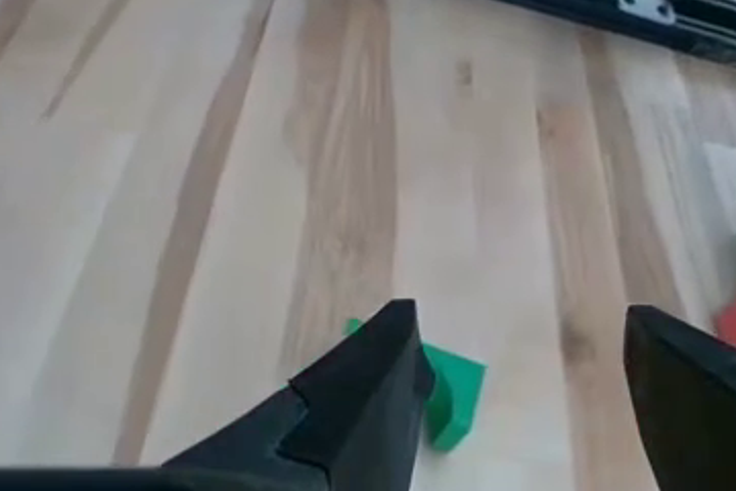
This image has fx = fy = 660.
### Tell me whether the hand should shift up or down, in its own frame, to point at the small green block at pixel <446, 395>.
Move down.

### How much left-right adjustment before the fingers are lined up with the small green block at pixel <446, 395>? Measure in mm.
19 millimetres left or so.

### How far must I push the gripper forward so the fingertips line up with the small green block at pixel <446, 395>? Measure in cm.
Approximately 13.1 centimetres.

